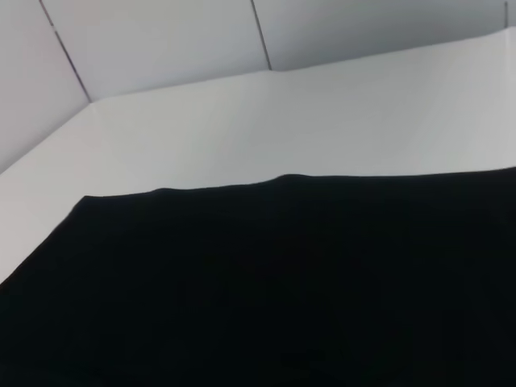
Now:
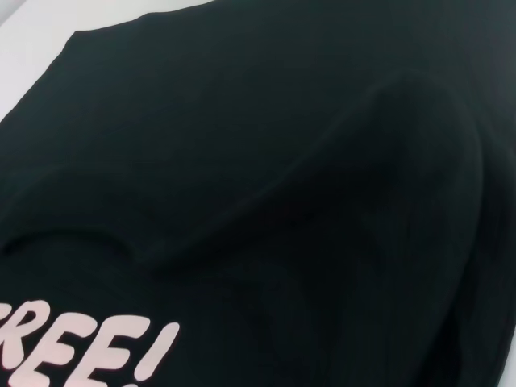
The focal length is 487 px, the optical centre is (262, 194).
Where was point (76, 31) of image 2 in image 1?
[85, 196]
